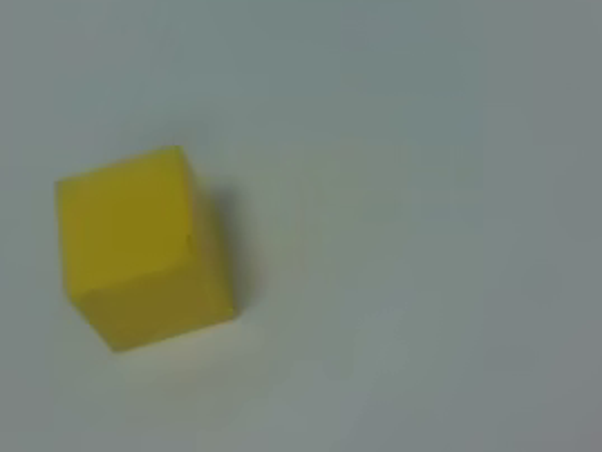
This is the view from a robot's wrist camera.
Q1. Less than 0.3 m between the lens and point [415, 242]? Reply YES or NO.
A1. NO

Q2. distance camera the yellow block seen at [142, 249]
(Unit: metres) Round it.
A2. approximately 0.39 m

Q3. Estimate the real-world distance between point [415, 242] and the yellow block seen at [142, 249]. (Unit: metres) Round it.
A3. approximately 0.09 m

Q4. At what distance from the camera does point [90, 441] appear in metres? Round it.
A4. approximately 0.41 m

